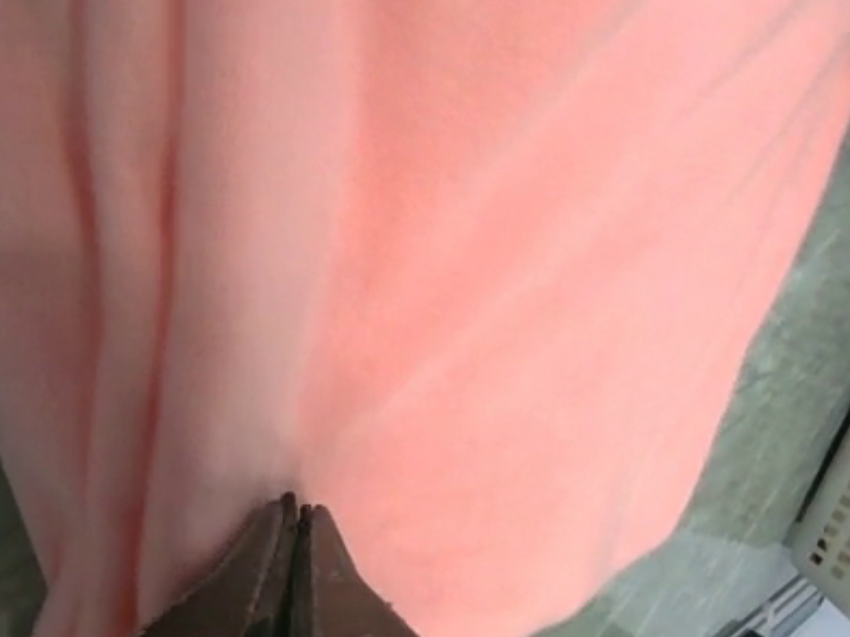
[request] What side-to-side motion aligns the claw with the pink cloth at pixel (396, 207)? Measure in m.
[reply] right: 0.016
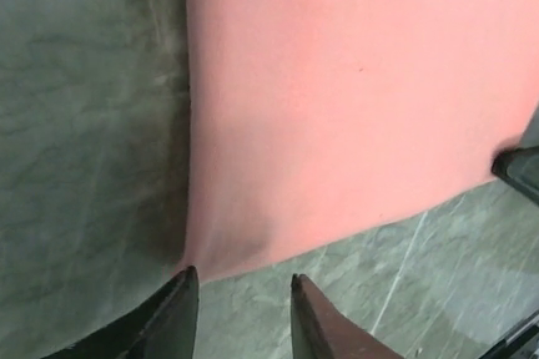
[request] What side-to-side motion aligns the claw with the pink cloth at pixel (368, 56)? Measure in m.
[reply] right: 0.042
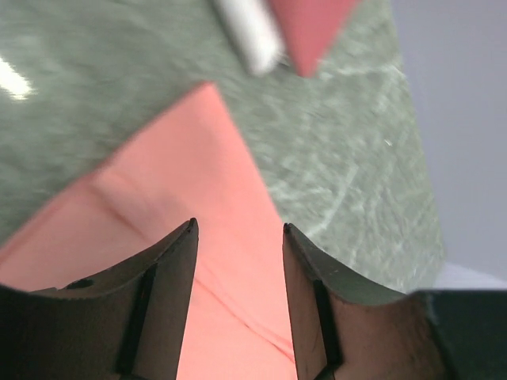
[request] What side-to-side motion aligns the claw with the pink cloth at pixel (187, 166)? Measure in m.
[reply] left: 0.047
